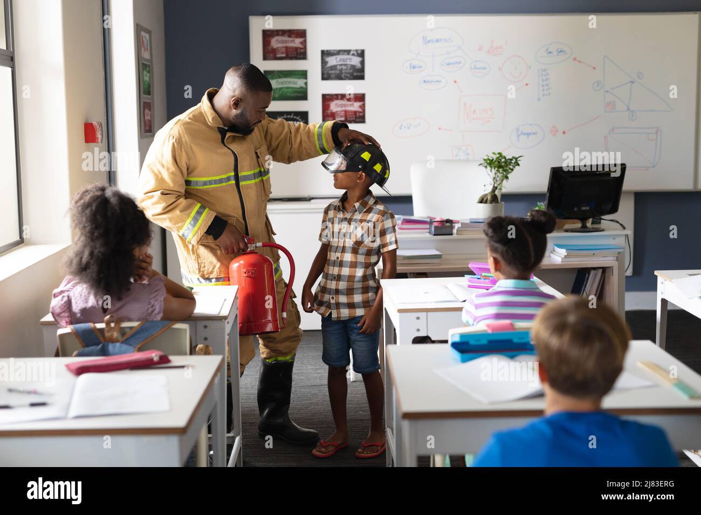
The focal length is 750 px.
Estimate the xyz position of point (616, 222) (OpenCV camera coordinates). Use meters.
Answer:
(1.50, -0.20, 4.25)

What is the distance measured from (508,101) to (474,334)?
3.76m

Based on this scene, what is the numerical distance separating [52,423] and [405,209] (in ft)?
13.6

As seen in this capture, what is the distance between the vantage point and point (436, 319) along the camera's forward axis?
2.52 meters

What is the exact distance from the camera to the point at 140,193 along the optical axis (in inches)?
113

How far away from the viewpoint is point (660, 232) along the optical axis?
552 cm

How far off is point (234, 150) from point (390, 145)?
2523mm

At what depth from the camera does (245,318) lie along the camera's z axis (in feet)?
9.27

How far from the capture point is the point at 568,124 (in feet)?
17.5

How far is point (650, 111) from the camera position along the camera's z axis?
530 cm

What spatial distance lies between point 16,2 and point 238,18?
7.72ft

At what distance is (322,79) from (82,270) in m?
3.41

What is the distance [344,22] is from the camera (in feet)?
17.0

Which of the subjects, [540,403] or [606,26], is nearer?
[540,403]

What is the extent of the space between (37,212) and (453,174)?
2450 millimetres

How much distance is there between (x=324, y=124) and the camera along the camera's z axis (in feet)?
10.6

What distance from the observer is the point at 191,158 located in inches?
112

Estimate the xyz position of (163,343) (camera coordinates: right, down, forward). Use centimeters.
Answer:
(-52, 24, 209)
